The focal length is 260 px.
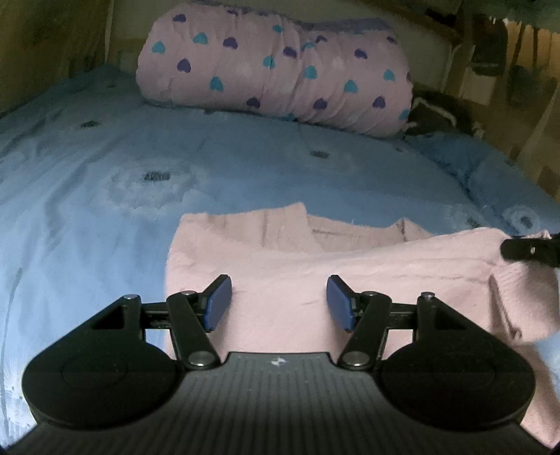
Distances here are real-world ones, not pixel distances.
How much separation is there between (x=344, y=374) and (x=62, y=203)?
387 millimetres

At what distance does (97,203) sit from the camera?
0.285 meters

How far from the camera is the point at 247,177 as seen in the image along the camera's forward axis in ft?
1.351

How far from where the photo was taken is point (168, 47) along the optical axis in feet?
1.864

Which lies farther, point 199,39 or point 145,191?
point 199,39

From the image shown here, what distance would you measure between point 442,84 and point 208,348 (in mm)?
1646

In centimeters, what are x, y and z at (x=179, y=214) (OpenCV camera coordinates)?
(-12.2, -0.8, 30.0)

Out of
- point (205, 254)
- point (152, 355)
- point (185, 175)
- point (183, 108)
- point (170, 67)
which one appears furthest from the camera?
point (183, 108)

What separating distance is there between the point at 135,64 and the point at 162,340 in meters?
1.462

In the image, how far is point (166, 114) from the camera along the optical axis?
63.4 centimetres

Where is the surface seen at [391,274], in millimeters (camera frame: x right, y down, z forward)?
(76, 37, 168)

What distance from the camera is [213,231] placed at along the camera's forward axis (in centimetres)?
26.3

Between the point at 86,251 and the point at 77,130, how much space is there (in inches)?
18.21

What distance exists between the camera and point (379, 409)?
42 mm

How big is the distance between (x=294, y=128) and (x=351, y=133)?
0.665 ft

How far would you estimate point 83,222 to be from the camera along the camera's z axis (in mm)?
252

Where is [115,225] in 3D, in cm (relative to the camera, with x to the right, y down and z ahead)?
(-19.2, 0.5, 26.1)

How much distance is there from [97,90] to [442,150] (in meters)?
1.403

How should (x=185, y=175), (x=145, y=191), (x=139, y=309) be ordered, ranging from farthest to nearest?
(x=185, y=175) > (x=145, y=191) > (x=139, y=309)

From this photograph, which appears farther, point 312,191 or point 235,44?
point 235,44

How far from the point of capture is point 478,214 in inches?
19.01

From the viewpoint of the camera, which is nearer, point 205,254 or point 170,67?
point 205,254

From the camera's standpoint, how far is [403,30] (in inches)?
38.23
